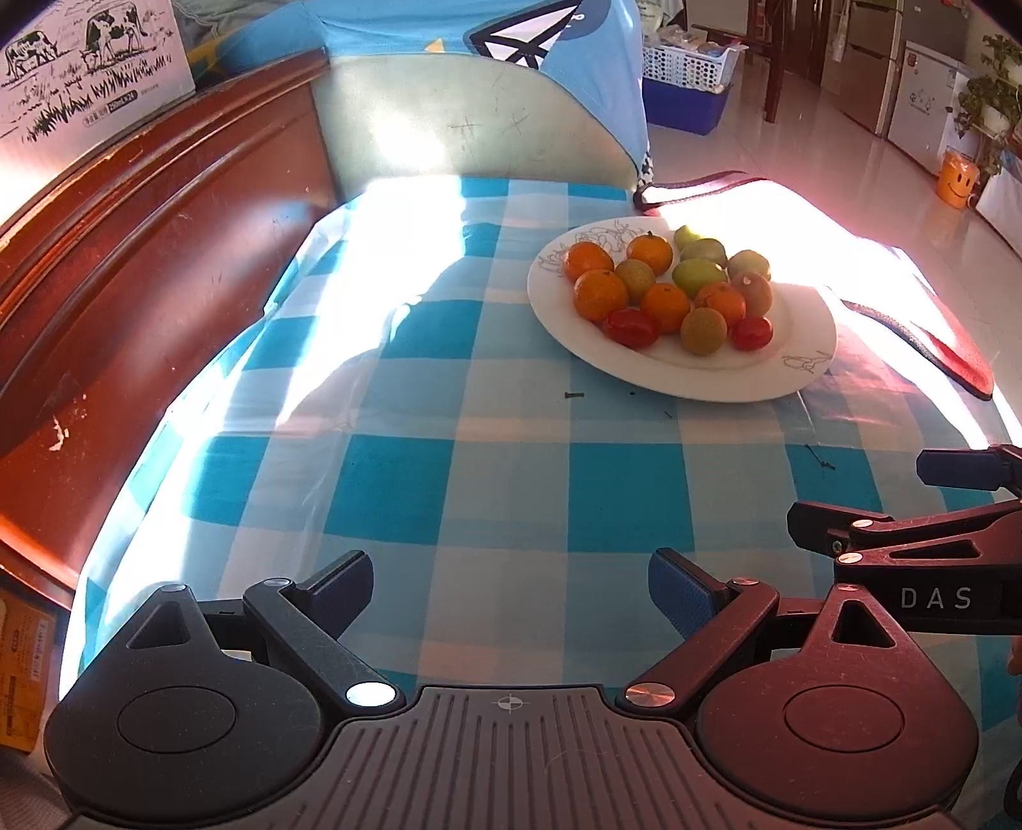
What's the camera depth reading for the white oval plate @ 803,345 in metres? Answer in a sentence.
The camera depth at the white oval plate @ 803,345 is 0.244 m.

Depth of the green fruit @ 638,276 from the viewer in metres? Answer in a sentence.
The estimated depth of the green fruit @ 638,276 from the camera is 0.267 m.

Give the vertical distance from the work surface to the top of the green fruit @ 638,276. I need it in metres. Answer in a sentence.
Measured up from the work surface, the highest point of the green fruit @ 638,276 is at 0.028 m.

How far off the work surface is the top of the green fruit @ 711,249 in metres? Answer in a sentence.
Measured up from the work surface, the highest point of the green fruit @ 711,249 is at 0.029 m.

